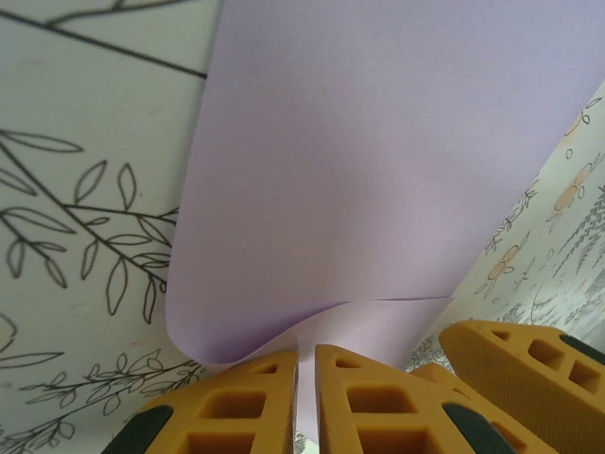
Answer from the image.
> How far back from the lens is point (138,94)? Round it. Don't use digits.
Four centimetres.
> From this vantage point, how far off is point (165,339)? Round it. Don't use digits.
Seven centimetres.
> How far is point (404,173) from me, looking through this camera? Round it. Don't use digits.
Eight centimetres.
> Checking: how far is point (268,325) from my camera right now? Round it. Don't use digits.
Eight centimetres.
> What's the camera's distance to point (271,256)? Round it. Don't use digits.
Seven centimetres.
